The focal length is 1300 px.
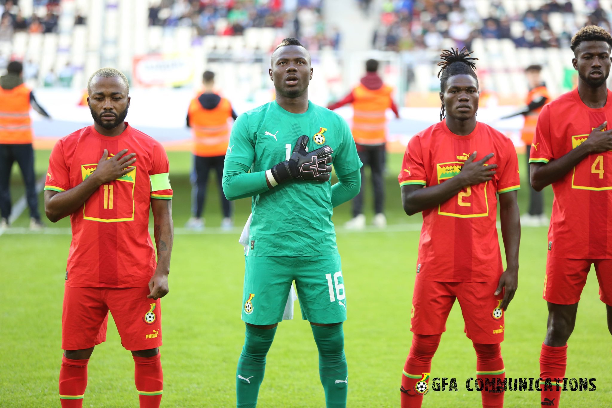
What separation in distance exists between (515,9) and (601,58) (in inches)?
1784

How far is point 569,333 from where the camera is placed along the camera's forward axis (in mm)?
7086

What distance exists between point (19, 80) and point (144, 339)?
1321cm

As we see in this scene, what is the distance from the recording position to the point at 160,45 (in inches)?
1730

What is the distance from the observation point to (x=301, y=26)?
1913 inches

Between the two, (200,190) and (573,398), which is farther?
(200,190)

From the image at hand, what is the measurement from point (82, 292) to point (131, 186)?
567 millimetres

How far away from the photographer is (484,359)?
6559 millimetres

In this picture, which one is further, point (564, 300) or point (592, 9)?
point (592, 9)

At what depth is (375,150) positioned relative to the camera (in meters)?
20.1

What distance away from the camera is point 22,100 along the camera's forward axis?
18703 mm

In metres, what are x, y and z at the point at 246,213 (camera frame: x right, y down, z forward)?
(-1.05, 0.16, 22.72)

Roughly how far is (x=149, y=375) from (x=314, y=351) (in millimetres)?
3863

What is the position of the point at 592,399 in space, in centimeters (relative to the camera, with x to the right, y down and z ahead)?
(180, 123, 818)

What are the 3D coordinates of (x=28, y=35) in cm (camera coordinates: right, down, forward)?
(-914, -558, 4287)

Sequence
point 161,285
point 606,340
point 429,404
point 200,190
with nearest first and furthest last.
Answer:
point 161,285 → point 429,404 → point 606,340 → point 200,190

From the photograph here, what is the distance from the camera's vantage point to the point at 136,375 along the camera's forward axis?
256 inches

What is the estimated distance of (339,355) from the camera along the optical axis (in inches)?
260

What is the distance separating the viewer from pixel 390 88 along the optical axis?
20.1m

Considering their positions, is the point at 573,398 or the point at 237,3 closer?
the point at 573,398

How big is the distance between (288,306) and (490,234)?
3.70 ft

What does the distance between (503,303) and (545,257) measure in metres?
10.3

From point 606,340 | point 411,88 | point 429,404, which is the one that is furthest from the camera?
point 411,88
